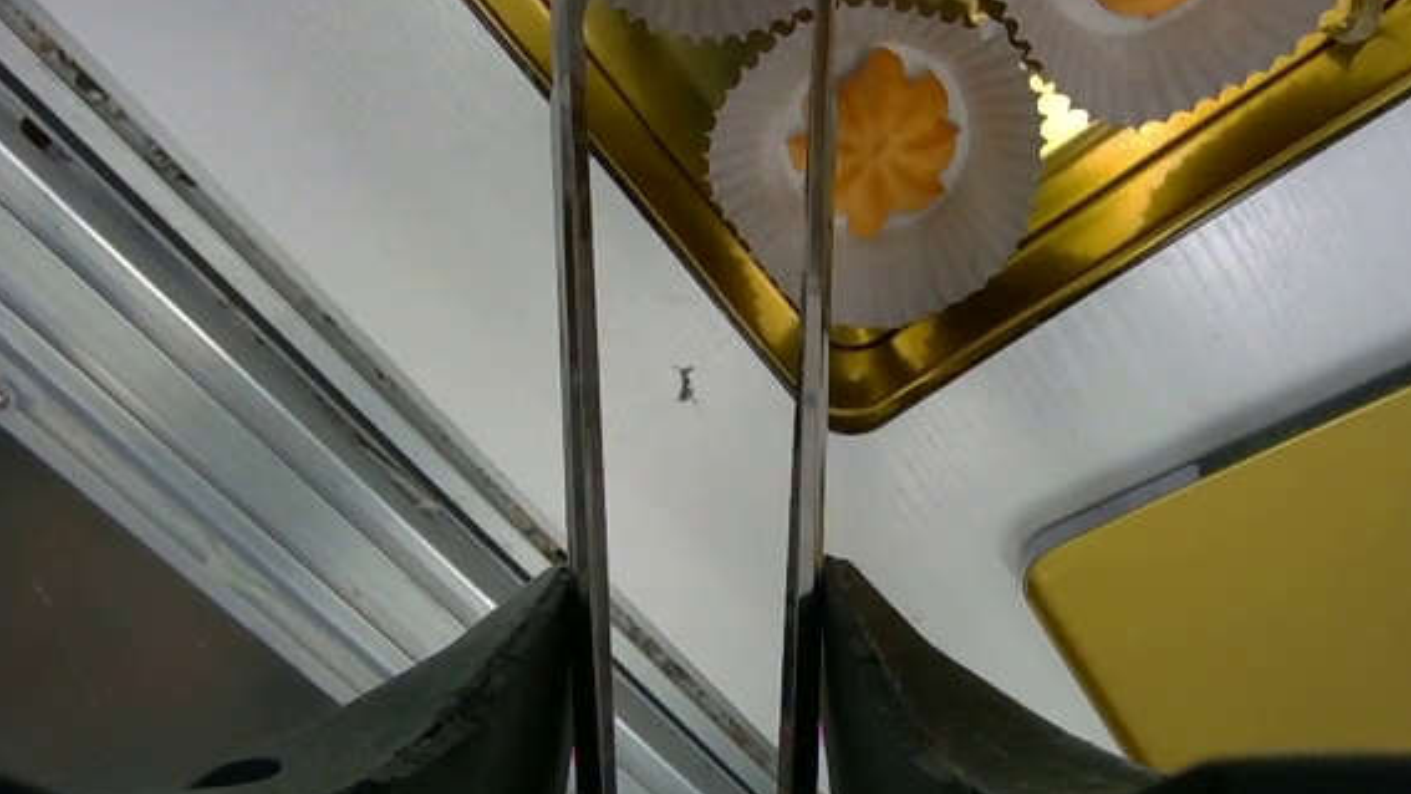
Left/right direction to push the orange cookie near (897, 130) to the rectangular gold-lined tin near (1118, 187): right.
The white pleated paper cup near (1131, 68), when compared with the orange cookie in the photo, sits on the right.
